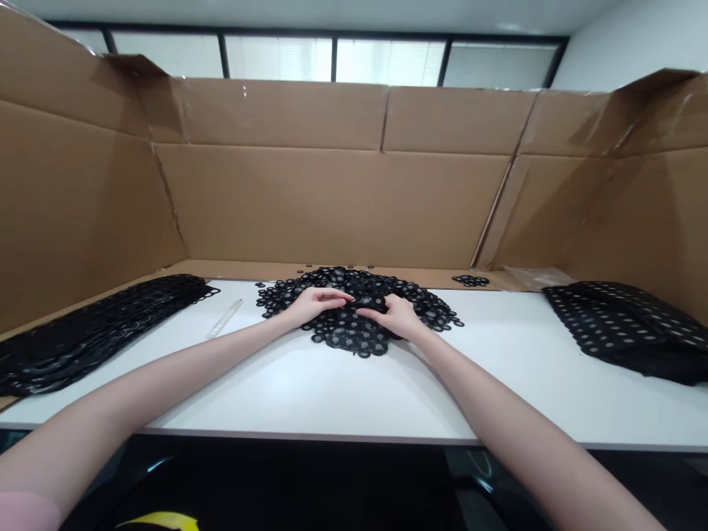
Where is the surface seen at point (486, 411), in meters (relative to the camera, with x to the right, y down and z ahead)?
(0.132, 0.194, 0.244)

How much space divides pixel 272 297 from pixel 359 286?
0.195m

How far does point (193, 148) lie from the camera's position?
56.8 cm

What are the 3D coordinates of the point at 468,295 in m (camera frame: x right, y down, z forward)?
(0.285, 0.098, 0.600)

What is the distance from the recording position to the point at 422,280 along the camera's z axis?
0.681 meters

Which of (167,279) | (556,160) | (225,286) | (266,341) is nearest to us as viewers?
(266,341)

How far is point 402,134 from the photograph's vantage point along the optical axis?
1.950ft

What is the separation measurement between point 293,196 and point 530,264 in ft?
2.666

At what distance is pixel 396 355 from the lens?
36.1 centimetres

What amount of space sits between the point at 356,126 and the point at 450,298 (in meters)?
0.611

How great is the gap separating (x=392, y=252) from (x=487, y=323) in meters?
0.375

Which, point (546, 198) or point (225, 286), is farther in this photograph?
point (546, 198)

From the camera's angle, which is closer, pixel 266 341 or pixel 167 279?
pixel 266 341

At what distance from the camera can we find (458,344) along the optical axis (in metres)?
0.411

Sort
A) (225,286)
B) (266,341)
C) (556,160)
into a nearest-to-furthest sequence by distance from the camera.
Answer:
(266,341)
(225,286)
(556,160)

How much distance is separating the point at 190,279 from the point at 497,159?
2.874 feet

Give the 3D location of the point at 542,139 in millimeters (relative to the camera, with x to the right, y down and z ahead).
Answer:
(470, -419, 611)

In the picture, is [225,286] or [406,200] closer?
[225,286]

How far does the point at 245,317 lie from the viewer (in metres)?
0.424

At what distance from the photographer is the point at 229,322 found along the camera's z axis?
1.316 feet

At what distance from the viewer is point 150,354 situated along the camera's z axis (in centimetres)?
31.8

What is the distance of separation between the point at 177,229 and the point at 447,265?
2.882ft

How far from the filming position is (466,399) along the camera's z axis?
0.869 ft
